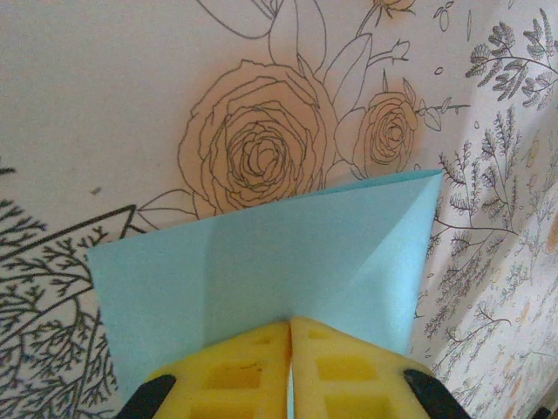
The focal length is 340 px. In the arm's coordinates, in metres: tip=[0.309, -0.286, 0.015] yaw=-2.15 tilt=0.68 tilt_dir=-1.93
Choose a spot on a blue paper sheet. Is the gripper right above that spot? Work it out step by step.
Blue paper sheet: pixel (334, 257)
Where the gripper would land: (287, 333)
Error right in the picture ≈ 0.012 m
Error up in the picture ≈ 0.021 m
Picture right, in the arm's axes = (cos(yaw), sin(yaw)) = (cos(-2.15), sin(-2.15)) = (-0.547, -0.837)
Picture up, in the arm's axes = (-sin(yaw), cos(yaw)) = (0.837, -0.547)
Move = error right · picture right + error up · picture up = 0.012 · (-0.547, -0.837) + 0.021 · (0.837, -0.547) = (0.011, -0.022) m
Goal = tip + move = (0.309, -0.286) + (0.011, -0.022) = (0.320, -0.308) m
Length of the move = √(0.011² + (-0.022)²) = 0.025 m
Lined up (within 0.02 m)? 0.025 ≥ 0.02, so no
